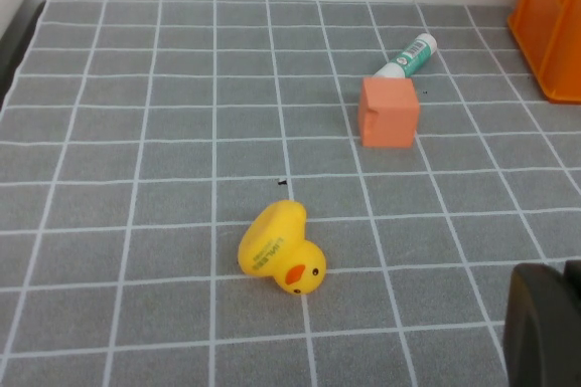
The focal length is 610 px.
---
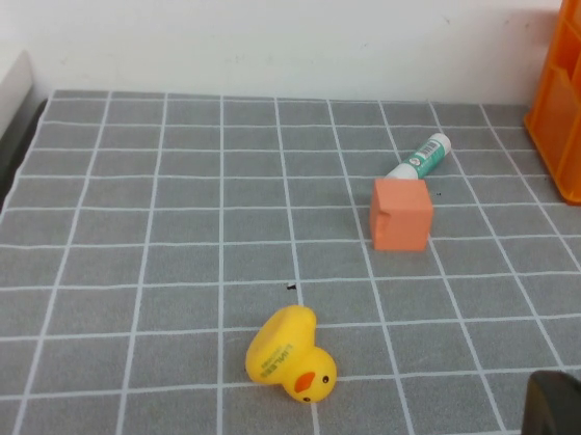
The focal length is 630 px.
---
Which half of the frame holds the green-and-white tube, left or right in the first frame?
Right.
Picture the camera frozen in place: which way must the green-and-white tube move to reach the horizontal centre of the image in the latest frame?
Left.
